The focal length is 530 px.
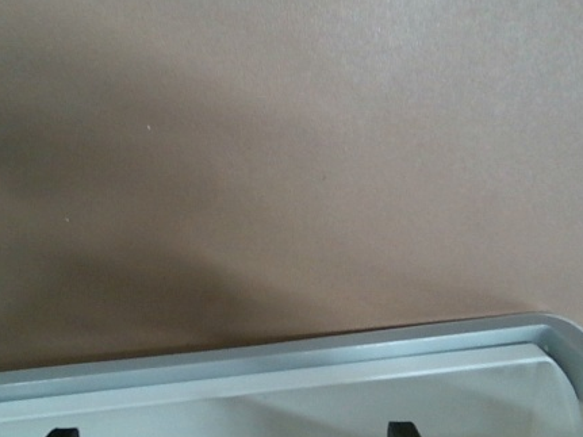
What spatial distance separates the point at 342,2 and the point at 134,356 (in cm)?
16.3

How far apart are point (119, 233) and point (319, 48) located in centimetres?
10.2

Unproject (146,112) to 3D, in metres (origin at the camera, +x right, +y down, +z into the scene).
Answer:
(-0.052, -0.038, 0.189)

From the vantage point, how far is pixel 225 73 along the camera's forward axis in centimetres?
18.6

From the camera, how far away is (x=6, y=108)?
0.184m

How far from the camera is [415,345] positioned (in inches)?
8.42

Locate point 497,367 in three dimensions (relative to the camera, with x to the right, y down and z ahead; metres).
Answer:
(0.080, 0.058, 0.204)

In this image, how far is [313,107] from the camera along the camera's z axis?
19.3cm

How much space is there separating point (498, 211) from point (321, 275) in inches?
2.96

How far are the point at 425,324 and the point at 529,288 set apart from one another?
4.6cm

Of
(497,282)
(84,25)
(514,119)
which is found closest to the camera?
(84,25)

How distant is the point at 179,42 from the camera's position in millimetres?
182

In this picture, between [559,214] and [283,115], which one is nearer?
[283,115]

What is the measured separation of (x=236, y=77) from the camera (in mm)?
187

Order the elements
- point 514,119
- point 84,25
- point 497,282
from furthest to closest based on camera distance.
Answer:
point 497,282, point 514,119, point 84,25

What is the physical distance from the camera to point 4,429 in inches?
7.56

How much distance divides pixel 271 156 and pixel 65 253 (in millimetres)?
90

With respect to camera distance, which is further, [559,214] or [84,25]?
[559,214]

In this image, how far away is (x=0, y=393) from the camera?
20.2 cm

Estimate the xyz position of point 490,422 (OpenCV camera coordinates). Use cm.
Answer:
(7.8, 8.1, 20.6)

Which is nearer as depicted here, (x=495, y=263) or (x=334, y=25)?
(x=334, y=25)

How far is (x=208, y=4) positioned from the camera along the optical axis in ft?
0.587

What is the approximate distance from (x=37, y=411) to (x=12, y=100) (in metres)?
0.117
